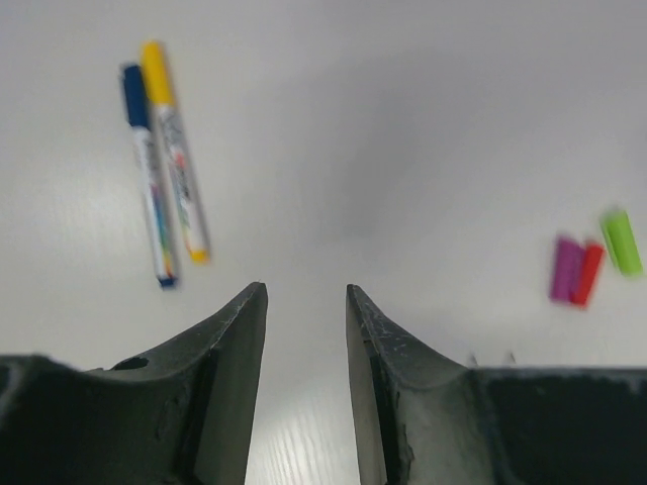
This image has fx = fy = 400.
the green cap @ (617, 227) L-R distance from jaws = right: 7.3 in
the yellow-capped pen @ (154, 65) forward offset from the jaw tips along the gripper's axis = 6.5 in
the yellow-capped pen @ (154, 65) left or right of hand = left
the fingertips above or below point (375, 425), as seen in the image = above
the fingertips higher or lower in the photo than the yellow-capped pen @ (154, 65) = lower
